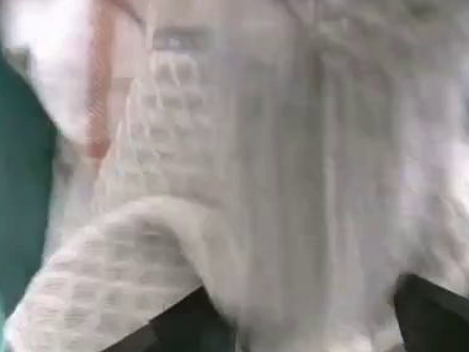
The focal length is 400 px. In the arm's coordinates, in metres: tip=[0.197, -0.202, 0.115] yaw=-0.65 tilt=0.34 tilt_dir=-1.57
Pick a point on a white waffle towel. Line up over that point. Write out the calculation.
White waffle towel: pixel (305, 184)
Going straight down, the gripper lands at: (327, 289)
Error right in the image ~ -0.003 m
Error up in the image ~ 0.025 m
Image right, in the arm's axes = (cos(yaw), sin(yaw)) = (cos(-0.65), sin(-0.65)) = (0.796, -0.605)
Image up, in the arm's axes = (-sin(yaw), cos(yaw)) = (0.605, 0.796)
Move = error right * image right + error up * image up = -0.003 * (0.796, -0.605) + 0.025 * (0.605, 0.796) = (0.013, 0.022) m
Goal = tip + move = (0.197, -0.202) + (0.013, 0.022) = (0.210, -0.180) m
Distance to move = sqrt(0.013**2 + 0.022**2) = 0.026 m
Already lined up (within 0.02 m)? 0.026 >= 0.02, so no
